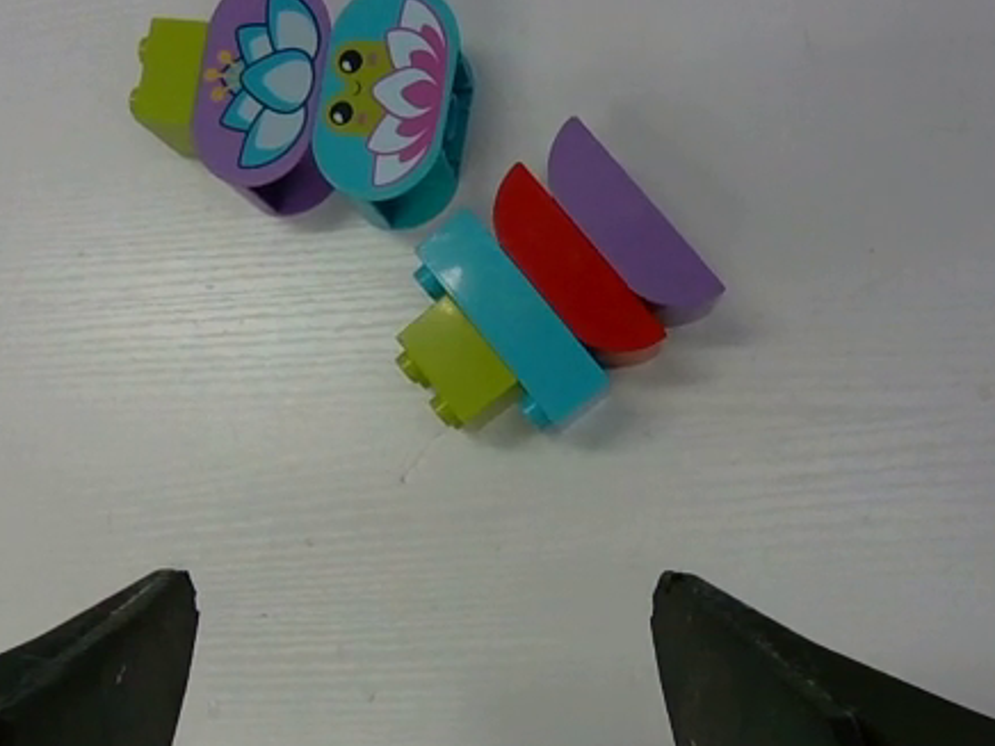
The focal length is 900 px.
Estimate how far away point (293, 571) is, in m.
0.287
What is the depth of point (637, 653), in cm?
26.5
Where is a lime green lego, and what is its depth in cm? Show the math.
Pixel: (170, 53)
Opposite edges: (160, 137), (174, 19)
Apparent size = √((174 - 160)² + (137 - 19)²) = 119 px
True size ≈ 3.4 cm
Depth = focal length · true size / apparent size = 900 · 3.4 / 119 = 25.7 cm
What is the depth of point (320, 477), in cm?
28.5
